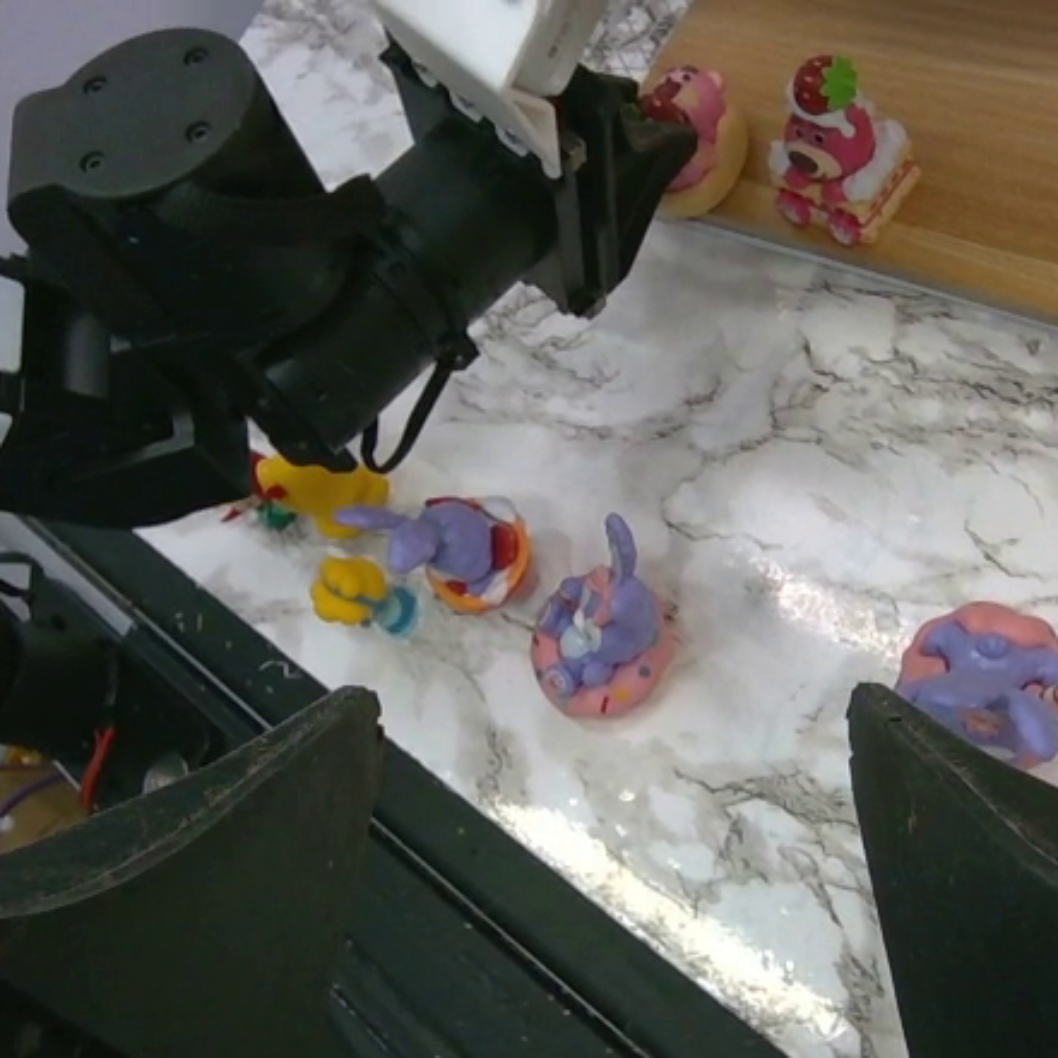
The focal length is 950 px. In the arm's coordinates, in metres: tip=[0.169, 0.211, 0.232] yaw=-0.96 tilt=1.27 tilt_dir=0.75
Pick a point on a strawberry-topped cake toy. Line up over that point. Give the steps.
Strawberry-topped cake toy: at (842, 162)
Going straight down, the gripper lands at: (877, 840)
Gap right in the image ~ 0.023 m, ignoring height (the point only appears left of the landing spot because of the viewpoint)
Gap up in the image ~ 0.247 m
Image right, in the arm's axes = (cos(yaw), sin(yaw)) = (cos(-0.96), sin(-0.96)) = (0.574, -0.819)
Image up, in the arm's axes = (-sin(yaw), cos(yaw)) = (0.819, 0.574)
Move = gap right * image right + gap up * image up = 0.023 * (0.574, -0.819) + 0.247 * (0.819, 0.574) = (0.215, 0.123) m
New position = tip + move = (0.169, 0.211) + (0.215, 0.123) = (0.384, 0.334) m
Length of the move = sqrt(0.215**2 + 0.123**2) = 0.248 m
Lined up before the move (within 0.02 m)? 0.248 >= 0.02, so no
